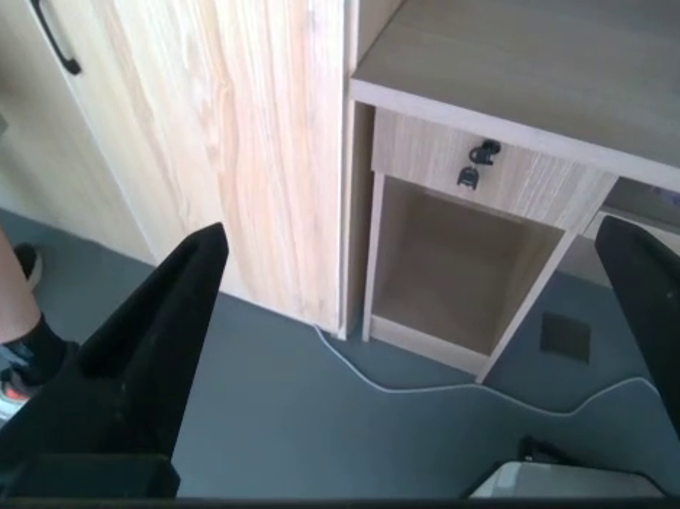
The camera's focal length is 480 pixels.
Tell me the actual length of the locked drawer near (496, 174). Roughly 273 mm.
Estimate the camera's range to the locked drawer near (496, 174). It's roughly 565 mm from the lens.
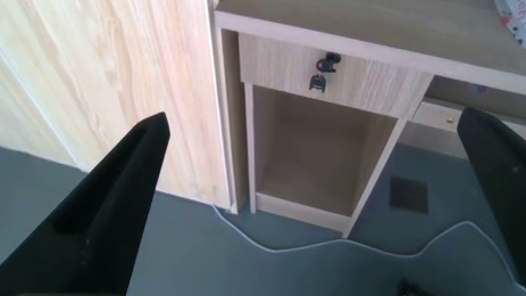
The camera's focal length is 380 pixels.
Estimate the camera's range to the locked drawer near (369, 85). It's roughly 552 mm from the lens.
